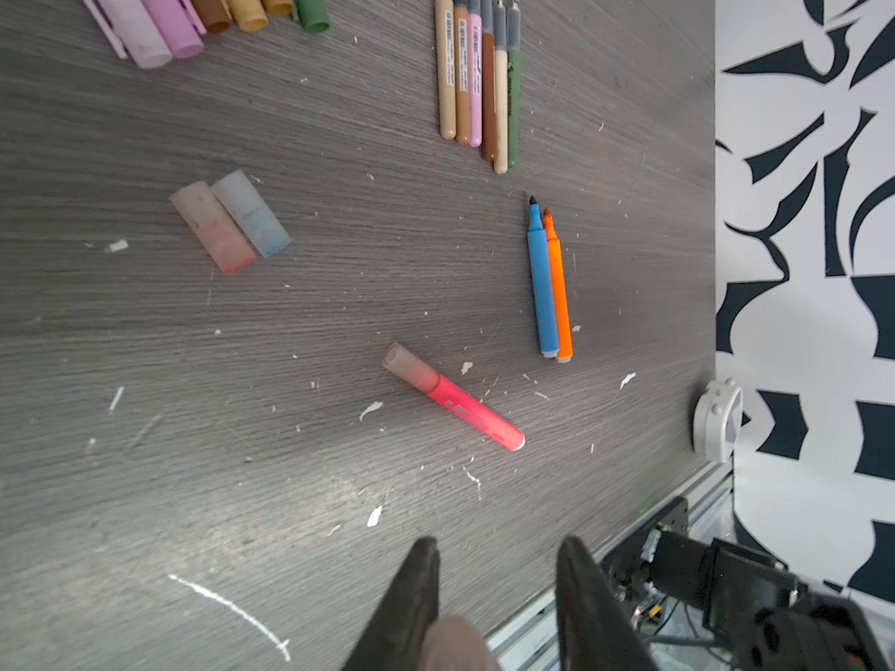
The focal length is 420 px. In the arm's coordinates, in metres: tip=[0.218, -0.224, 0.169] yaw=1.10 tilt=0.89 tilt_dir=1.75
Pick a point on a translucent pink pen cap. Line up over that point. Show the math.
Translucent pink pen cap: at (398, 362)
Going straight down, the gripper lands at: (263, 441)
Offset right in the picture ≈ 0.071 m
Offset up in the picture ≈ 0.035 m
Picture right, in the arm's axes = (cos(yaw), sin(yaw)) = (cos(1.10), sin(1.10)) = (0.454, 0.891)
Picture up, in the arm's axes = (-sin(yaw), cos(yaw)) = (-0.891, 0.454)
Move = offset right × picture right + offset up × picture up = 0.071 × (0.454, 0.891) + 0.035 × (-0.891, 0.454) = (0.001, 0.079) m
Target = tip + move = (0.218, -0.224) + (0.001, 0.079) = (0.219, -0.145) m
Length of the move = √(0.001² + 0.079²) = 0.079 m
Lined up already (within 0.02 m)? 0.079 ≥ 0.02, so no
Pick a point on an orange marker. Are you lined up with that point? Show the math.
Orange marker: at (551, 237)
Going straight down, the gripper lands at: (263, 441)
Offset right in the picture ≈ 0.212 m
Offset up in the picture ≈ 0.126 m
Picture right, in the arm's axes = (cos(yaw), sin(yaw)) = (cos(1.10), sin(1.10)) = (0.454, 0.891)
Picture up, in the arm's axes = (-sin(yaw), cos(yaw)) = (-0.891, 0.454)
Move = offset right × picture right + offset up × picture up = 0.212 × (0.454, 0.891) + 0.126 × (-0.891, 0.454) = (-0.016, 0.246) m
Target = tip + move = (0.218, -0.224) + (-0.016, 0.246) = (0.202, 0.022) m
Length of the move = √((-0.016)² + 0.246²) = 0.247 m
Lined up (within 0.02 m)? 0.247 ≥ 0.02, so no
